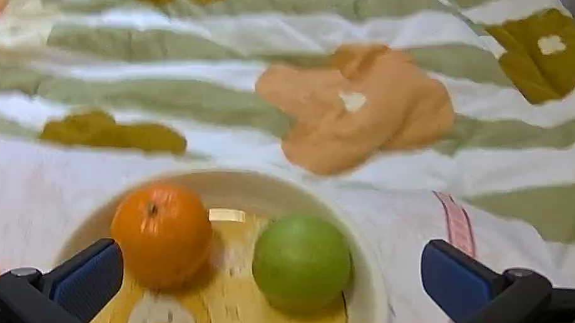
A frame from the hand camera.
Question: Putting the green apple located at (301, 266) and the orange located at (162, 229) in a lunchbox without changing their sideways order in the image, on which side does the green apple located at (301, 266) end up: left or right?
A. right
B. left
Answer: A

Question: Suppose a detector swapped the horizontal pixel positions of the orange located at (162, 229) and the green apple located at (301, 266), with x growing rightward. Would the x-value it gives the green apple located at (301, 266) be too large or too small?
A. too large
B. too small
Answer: B

